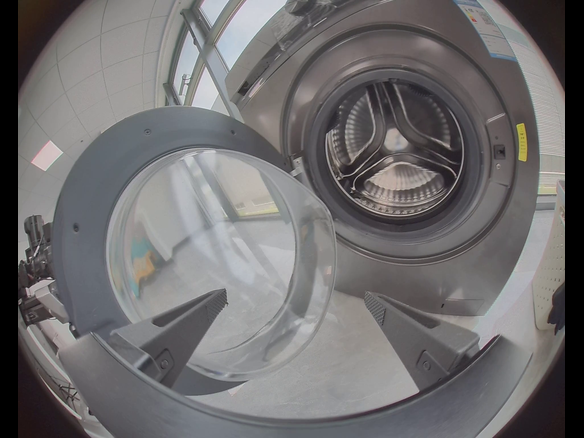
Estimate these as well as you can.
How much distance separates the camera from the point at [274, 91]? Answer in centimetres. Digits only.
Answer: 24
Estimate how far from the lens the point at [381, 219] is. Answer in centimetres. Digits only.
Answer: 32
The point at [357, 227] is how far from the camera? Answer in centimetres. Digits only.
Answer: 33
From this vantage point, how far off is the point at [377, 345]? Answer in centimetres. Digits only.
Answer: 32
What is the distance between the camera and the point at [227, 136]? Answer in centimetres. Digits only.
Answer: 20
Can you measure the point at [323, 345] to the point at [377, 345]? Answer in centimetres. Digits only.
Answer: 17
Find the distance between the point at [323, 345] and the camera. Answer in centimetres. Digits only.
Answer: 39
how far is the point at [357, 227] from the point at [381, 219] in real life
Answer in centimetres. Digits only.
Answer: 7
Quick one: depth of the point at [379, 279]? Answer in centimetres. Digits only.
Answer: 36
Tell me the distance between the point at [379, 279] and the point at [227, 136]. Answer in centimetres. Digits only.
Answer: 49
